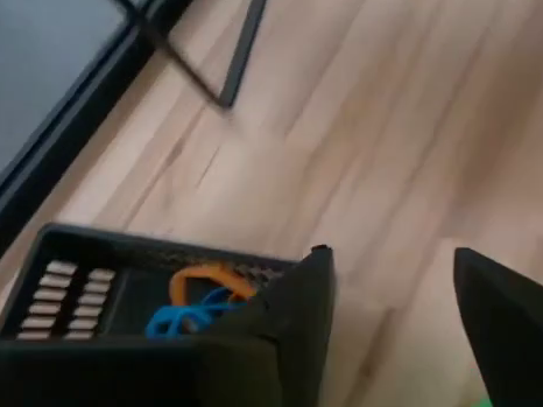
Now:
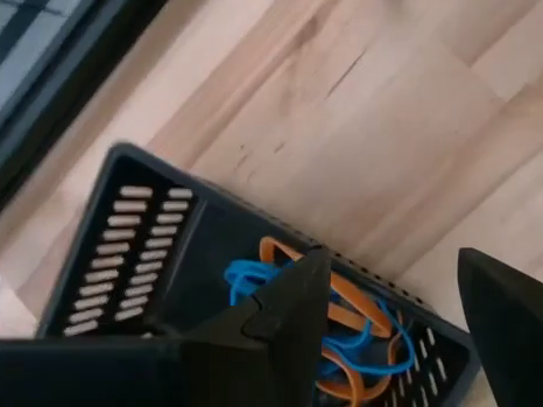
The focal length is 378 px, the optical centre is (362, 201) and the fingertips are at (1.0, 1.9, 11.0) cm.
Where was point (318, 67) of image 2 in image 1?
[185, 172]
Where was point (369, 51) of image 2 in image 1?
[220, 151]
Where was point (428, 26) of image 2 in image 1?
[253, 126]
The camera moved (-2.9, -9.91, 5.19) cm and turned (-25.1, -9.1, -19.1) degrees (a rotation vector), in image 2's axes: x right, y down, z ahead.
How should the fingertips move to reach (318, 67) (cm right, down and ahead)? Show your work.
Match in image 1: (185, 172)
Lens distortion: small
Corrected for the turn = (185, 172) rotated by (25.1, 9.1, 19.1) degrees = (280, -59)
Parallax in y = -59 - 67 = -126 px
Pixels from centre = -59 - 201 = -260 px
Depth = (focal length * move down - pixels from centre * move ahead) / parallax = (378 * (-9.91) - (-260) * 5.19) / (-126) = (-3745.98 - (-1349.4)) / (-126) = -2396.58 / (-126) = 19.0 cm
Right of the camera = (x - centre x) * depth / focal length = (318 - 362) * 19.0 / 378 = -2.2 cm
Down from the camera = (y - centre y) * depth / focal length = (67 - 201) * 19.0 / 378 = -6.7 cm
From the fingertips = (right, down, depth) - fingertips = (-2.2, -6.7, 19.0) - (1.0, 1.9, 11.0) = (-3.2, -8.6, 8.0) cm
Is that point where the fingertips would close? no
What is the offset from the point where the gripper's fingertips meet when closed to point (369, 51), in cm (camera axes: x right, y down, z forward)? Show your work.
Match in image 1: (220, 151)
Lens distortion: small
Corrected for the turn = (220, 151) rotated by (25.1, 9.1, 19.1) degrees = (322, -75)
Parallax in y = -75 - 51 = -126 px
Pixels from centre = -75 - 201 = -276 px
Depth = (focal length * move down - pixels from centre * move ahead) / parallax = (378 * (-9.91) - (-276) * 5.19) / (-126) = (-3745.98 - (-1432.44)) / (-126) = -2313.54 / (-126) = 18.4 cm
Right of the camera = (x - centre x) * depth / focal length = (369 - 362) * 18.4 / 378 = 0.3 cm
Down from the camera = (y - centre y) * depth / focal length = (51 - 201) * 18.4 / 378 = -7.3 cm
From the fingertips = (right, down, depth) - fingertips = (0.3, -7.3, 18.4) - (1.0, 1.9, 11.0) = (-0.7, -9.2, 7.4) cm
Is that point where the fingertips would close? no
